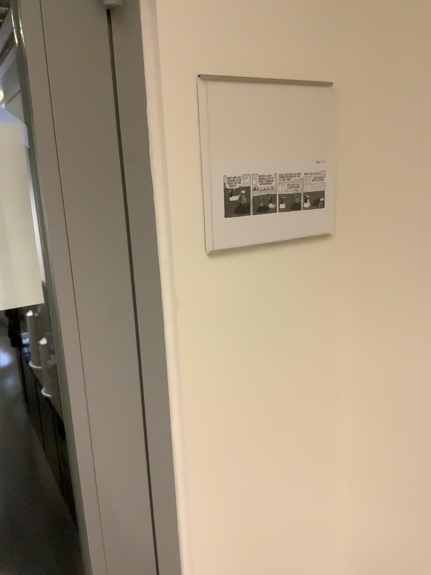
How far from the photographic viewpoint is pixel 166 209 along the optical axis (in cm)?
59

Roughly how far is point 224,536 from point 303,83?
67cm

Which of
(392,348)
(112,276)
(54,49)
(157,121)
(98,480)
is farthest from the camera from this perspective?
(392,348)

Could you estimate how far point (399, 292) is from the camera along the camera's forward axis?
0.67m

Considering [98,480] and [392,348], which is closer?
[98,480]

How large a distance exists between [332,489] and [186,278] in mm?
493

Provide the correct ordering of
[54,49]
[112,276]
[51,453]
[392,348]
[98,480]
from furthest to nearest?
[51,453] → [392,348] → [98,480] → [112,276] → [54,49]

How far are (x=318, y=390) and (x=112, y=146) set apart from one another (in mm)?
493

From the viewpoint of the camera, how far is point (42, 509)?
2375 millimetres

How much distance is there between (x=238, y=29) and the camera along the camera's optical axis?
591 mm

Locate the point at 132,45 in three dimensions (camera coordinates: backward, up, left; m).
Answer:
(-0.55, 0.27, 0.09)

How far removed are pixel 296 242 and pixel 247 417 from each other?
268 mm

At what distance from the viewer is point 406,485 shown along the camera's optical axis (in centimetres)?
72

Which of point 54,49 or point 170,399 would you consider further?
point 170,399

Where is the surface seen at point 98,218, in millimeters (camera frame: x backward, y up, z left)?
(-568, 75, 137)

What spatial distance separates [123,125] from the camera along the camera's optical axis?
1.84ft

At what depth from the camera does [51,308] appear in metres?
0.61

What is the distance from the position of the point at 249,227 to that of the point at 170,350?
196 mm

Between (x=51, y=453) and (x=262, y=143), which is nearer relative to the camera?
(x=262, y=143)

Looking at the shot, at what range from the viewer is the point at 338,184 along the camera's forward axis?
0.73 metres

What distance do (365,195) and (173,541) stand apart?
0.58 m

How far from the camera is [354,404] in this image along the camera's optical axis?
0.79m

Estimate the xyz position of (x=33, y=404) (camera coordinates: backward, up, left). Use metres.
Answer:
(-2.87, -0.73, 1.08)
